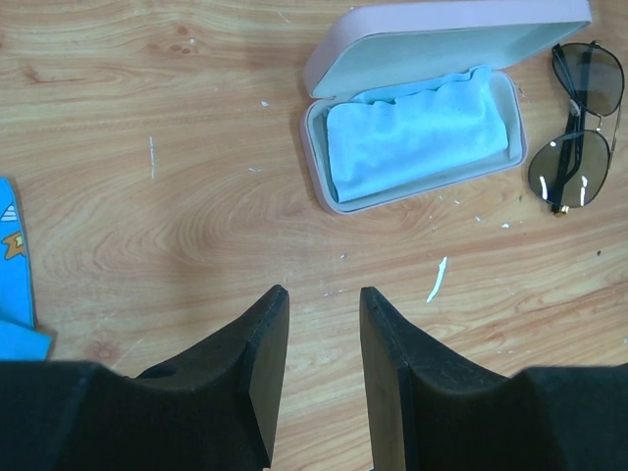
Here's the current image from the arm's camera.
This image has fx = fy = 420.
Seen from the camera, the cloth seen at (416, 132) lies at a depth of 11 inches.
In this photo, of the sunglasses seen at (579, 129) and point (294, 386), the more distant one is the sunglasses seen at (579, 129).
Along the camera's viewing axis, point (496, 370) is 12 inches out.
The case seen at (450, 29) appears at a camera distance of 8 inches.
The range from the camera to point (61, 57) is 8 inches.
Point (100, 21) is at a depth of 9 inches.
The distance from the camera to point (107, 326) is 9 inches.
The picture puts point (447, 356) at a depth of 3 inches.
